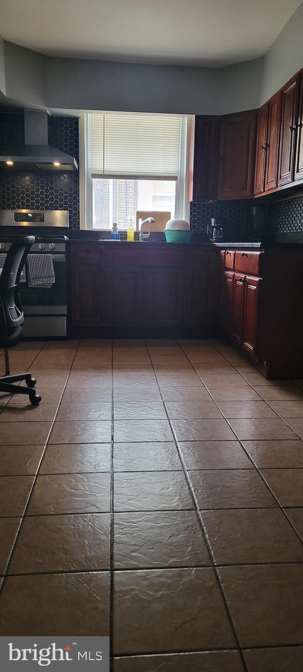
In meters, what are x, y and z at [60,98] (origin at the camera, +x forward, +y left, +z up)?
(4.50, 0.82, 2.16)

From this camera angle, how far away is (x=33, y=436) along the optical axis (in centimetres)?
220

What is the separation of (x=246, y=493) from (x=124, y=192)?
3928 mm

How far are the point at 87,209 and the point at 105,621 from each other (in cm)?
435

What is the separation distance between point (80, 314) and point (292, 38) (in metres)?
2.68

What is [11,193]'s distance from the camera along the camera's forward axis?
15.8 feet

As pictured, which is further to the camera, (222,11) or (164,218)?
(164,218)

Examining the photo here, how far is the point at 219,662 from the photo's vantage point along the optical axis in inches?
40.6

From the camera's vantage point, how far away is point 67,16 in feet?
12.0

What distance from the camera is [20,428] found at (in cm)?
229

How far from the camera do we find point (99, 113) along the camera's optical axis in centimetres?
467

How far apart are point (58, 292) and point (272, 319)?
194cm

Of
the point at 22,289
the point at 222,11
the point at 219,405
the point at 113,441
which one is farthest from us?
the point at 22,289

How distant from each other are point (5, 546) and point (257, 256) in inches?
93.0

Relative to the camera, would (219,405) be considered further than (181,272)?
No

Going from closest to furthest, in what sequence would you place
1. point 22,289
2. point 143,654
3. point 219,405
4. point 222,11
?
point 143,654, point 219,405, point 222,11, point 22,289

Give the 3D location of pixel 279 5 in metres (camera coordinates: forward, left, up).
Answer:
(3.44, -0.89, 2.29)

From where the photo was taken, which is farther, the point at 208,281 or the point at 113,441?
the point at 208,281

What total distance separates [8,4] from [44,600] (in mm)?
3811

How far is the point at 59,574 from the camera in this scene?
4.23ft

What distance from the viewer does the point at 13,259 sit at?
8.16 feet

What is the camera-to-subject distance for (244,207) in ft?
16.5

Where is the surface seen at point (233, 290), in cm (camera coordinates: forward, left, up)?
(390, -64, 36)
